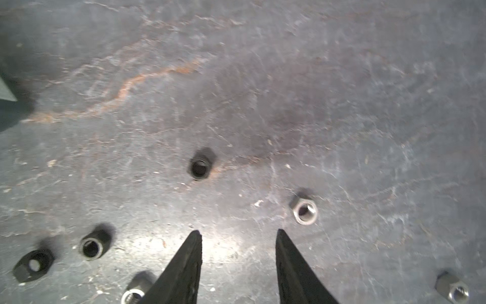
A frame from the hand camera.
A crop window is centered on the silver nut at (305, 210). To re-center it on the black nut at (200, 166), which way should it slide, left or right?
left
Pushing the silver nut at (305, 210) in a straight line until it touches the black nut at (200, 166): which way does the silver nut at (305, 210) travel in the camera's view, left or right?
left
